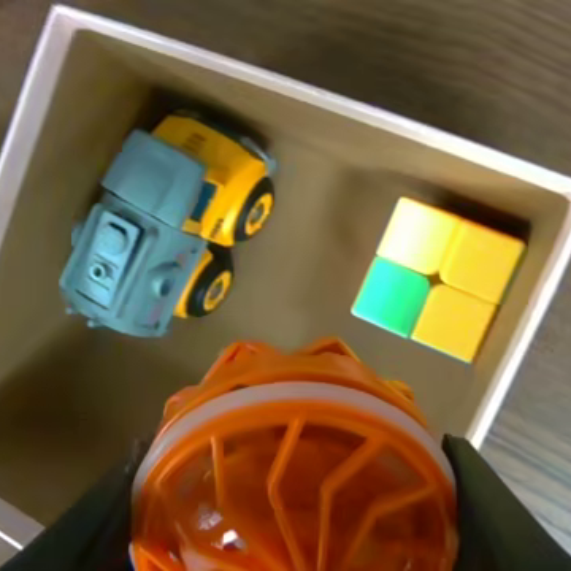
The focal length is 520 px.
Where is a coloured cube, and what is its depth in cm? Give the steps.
Pixel: (395, 287)
Endpoints: (379, 326), (404, 268)
Span in pixels = √((404 − 379)² + (326 − 268)²) = 63 px
Real span ≈ 2.5 cm
Distance = focal length × real span ÷ span in pixels = 520 × 2.5 ÷ 63 = 20.6 cm
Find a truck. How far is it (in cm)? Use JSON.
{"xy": [184, 205], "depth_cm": 20.7}
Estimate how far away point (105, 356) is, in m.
0.286
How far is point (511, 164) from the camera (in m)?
0.151
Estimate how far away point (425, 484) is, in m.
0.076
